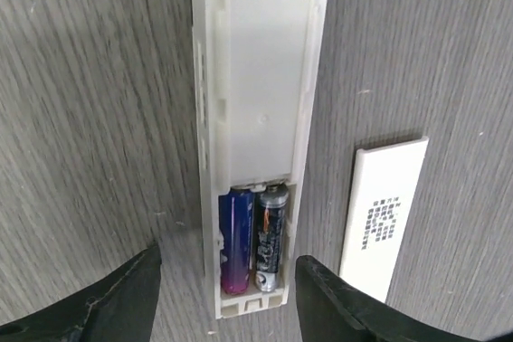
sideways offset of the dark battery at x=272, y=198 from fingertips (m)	0.015 to the right
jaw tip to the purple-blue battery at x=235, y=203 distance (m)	0.038
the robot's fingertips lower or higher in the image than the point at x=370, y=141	lower
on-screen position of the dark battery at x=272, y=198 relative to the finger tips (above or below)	above
